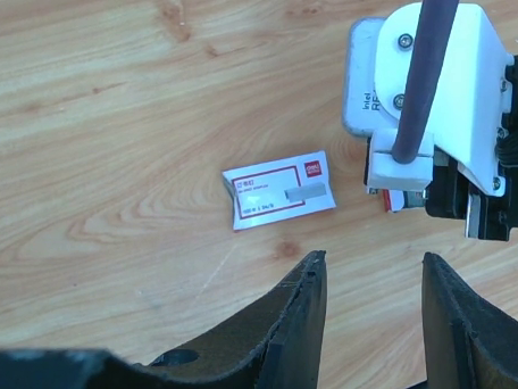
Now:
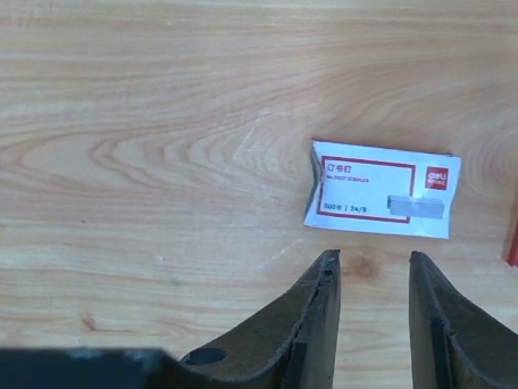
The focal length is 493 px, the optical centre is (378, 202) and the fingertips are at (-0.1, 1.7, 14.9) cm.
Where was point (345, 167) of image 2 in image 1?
[249, 182]
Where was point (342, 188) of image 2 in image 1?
[252, 196]
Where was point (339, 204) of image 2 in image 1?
[253, 207]
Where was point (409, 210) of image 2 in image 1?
[302, 196]
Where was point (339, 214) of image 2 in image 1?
[255, 214]
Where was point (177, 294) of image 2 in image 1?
[159, 314]
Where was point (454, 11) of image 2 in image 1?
[288, 63]
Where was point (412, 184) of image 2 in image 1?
[298, 178]
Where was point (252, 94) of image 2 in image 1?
[171, 157]
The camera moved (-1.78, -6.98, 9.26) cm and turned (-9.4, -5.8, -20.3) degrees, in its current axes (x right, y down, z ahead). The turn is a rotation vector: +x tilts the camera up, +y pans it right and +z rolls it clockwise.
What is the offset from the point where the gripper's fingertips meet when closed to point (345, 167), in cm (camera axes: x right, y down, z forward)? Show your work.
Match in image 1: (249, 182)
Lens distortion: small
Corrected for the turn = (249, 182) rotated by (9.4, 5.8, 20.3) degrees = (327, 67)
Shift in y = 67 - 167 = -100 px
Pixels from centre = 67 - 202 = -135 px
Depth = (focal length * move down - pixels from centre * move ahead) / shift = (493 * (-6.98) - (-135) * 9.26) / (-100) = (-3441.14 - (-1250.1)) / (-100) = -2191.04 / (-100) = 21.9 cm
Right of the camera = (x - centre x) * depth / focal length = (345 - 378) * 21.9 / 493 = -1.5 cm
Down from the camera = (y - centre y) * depth / focal length = (167 - 202) * 21.9 / 493 = -1.6 cm
From the fingertips = (right, down, depth) - fingertips = (-1.5, -1.6, 21.9) - (-0.1, 1.7, 14.9) = (-1.4, -3.3, 7.0) cm
Between the fingers? no
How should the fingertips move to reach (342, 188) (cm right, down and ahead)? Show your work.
Match in image 1: (252, 196)
Lens distortion: small
Corrected for the turn = (252, 196) rotated by (9.4, 5.8, 20.3) degrees = (325, 82)
Shift in y = 82 - 188 = -106 px
Pixels from centre = 82 - 202 = -120 px
Depth = (focal length * move down - pixels from centre * move ahead) / shift = (493 * (-6.98) - (-120) * 9.26) / (-106) = (-3441.14 - (-1111.2)) / (-106) = -2329.94 / (-106) = 22.0 cm
Right of the camera = (x - centre x) * depth / focal length = (342 - 378) * 22.0 / 493 = -1.6 cm
Down from the camera = (y - centre y) * depth / focal length = (188 - 202) * 22.0 / 493 = -0.6 cm
From the fingertips = (right, down, depth) - fingertips = (-1.6, -0.6, 22.0) - (-0.1, 1.7, 14.9) = (-1.5, -2.3, 7.1) cm
Between the fingers? no
